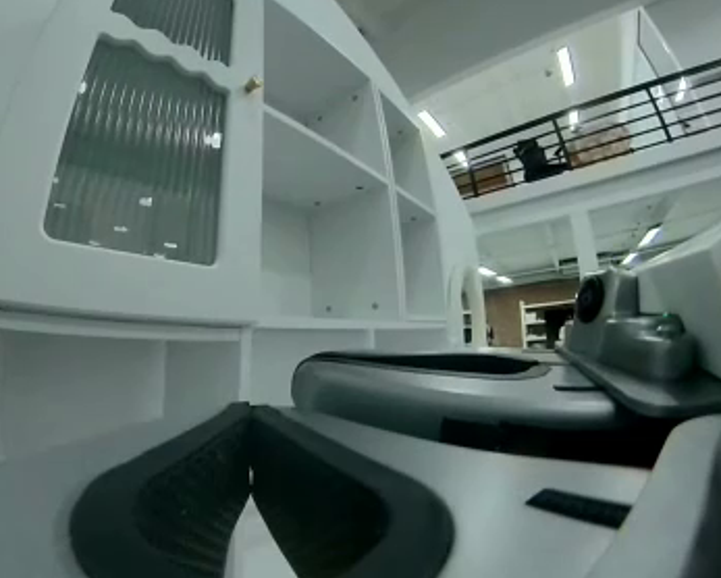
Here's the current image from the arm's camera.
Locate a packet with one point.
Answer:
Not in the image.
In this picture, how far from the camera is the point at 154,11, in inches?
Answer:
About 9.8 inches.
What's the camera depth reading for the door seen at 134,152, in inches?
Answer:
About 9.4 inches.
